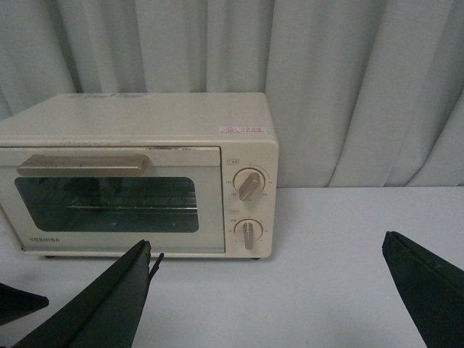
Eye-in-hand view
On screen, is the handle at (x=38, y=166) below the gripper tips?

no

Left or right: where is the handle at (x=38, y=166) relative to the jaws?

left

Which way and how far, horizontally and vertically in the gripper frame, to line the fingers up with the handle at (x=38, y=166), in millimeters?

215 to the left, then 72 down

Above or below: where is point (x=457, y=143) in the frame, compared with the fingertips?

above

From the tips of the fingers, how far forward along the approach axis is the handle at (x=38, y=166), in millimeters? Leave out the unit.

192

